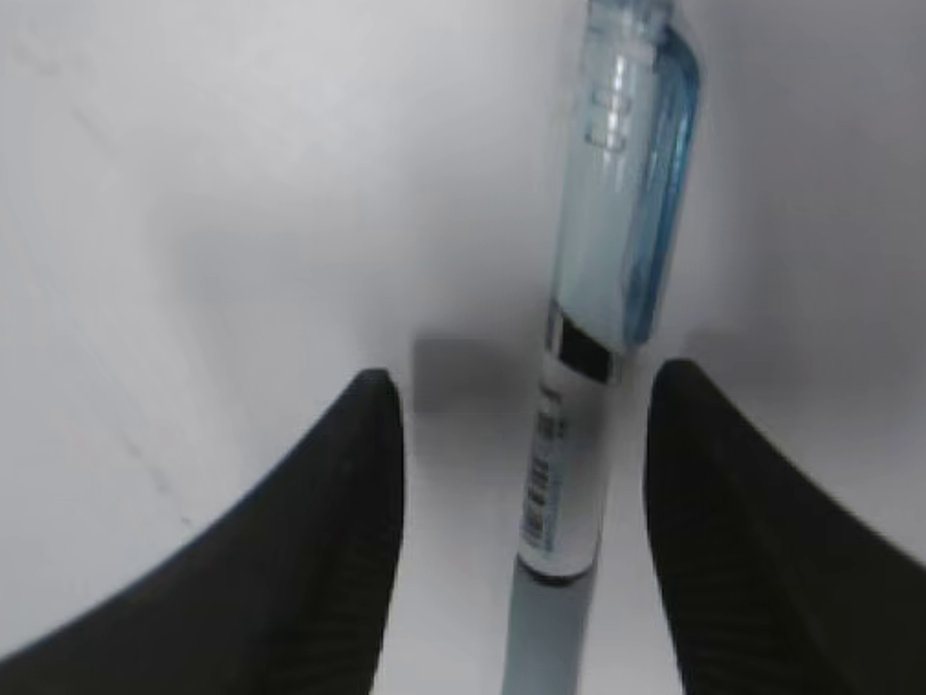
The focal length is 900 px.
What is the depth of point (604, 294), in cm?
11.6
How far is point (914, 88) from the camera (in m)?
0.117
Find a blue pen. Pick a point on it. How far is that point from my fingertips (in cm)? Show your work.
Where the fingertips would meet: at (528, 435), depth ≈ 12.1 cm
Blue pen: at (637, 77), depth ≈ 10.8 cm
Ahead = object depth - fingertip depth = 10.8 - 12.1 = -1.3 cm
Right of the fingertips ≈ 1.3 cm
Down from the fingertips ≈ -4.6 cm
Straight-line distance = √(ahead² + right² + down²) = √((-1.3)² + 1.3² + (-4.6)²) = 5.0 cm
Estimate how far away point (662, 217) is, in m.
0.117
